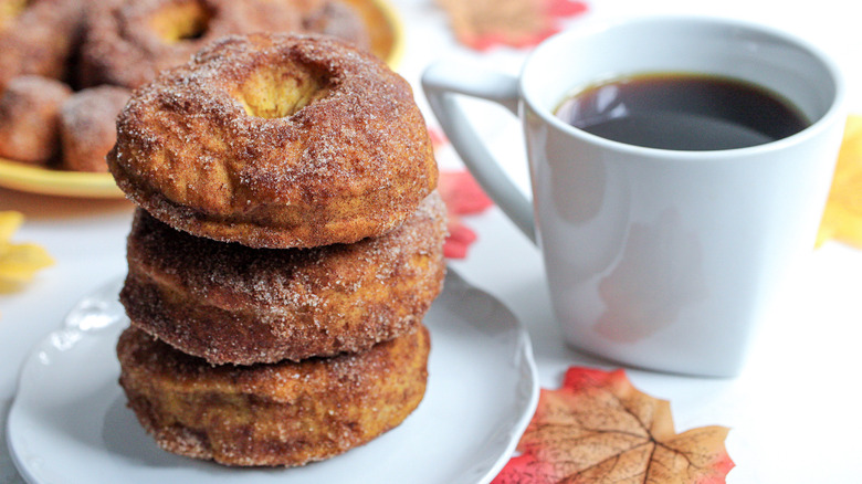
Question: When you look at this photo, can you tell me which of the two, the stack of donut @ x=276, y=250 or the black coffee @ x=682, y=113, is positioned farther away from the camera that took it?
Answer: The black coffee, by depth.

